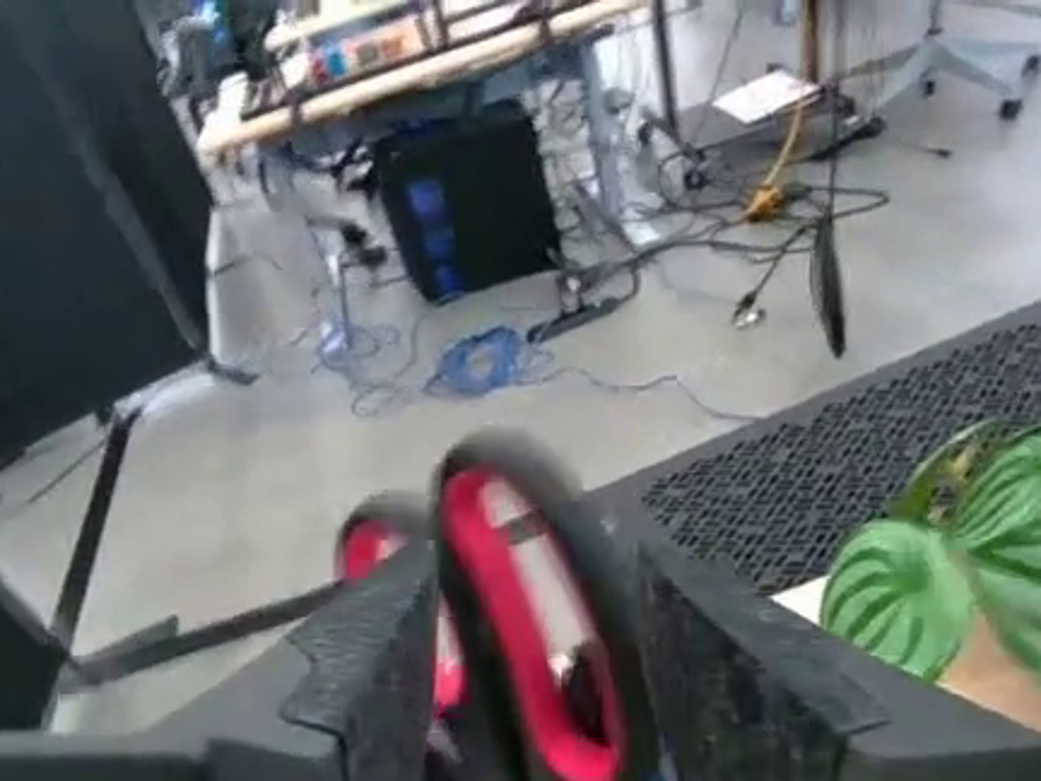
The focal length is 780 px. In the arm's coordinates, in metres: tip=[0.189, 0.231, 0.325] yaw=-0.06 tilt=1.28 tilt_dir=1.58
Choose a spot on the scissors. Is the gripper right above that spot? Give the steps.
Scissors: pixel (543, 738)
Going straight down, the gripper lands at: (597, 762)
Error right in the picture ≈ -0.008 m
Error up in the picture ≈ 0.005 m
Picture right, in the arm's axes = (cos(yaw), sin(yaw)) = (cos(-0.06), sin(-0.06)) = (0.998, -0.060)
Picture up, in the arm's axes = (-sin(yaw), cos(yaw)) = (0.060, 0.998)
Move = error right × picture right + error up × picture up = -0.008 × (0.998, -0.060) + 0.005 × (0.060, 0.998) = (-0.008, 0.005) m
Goal = tip + move = (0.189, 0.231) + (-0.008, 0.005) = (0.181, 0.236) m
Length of the move = √((-0.008)² + 0.005²) = 0.009 m
Lined up (within 0.02 m)? 0.009 < 0.02, so yes
